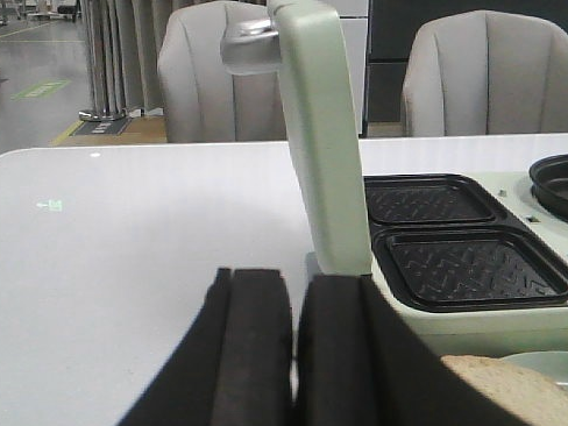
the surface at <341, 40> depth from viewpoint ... 297 mm.
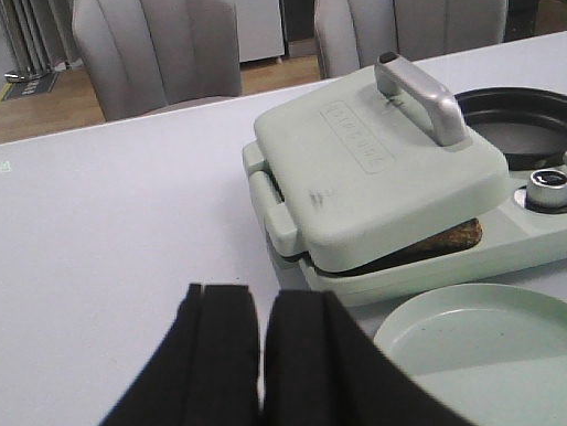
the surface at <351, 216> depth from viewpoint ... 410 mm.
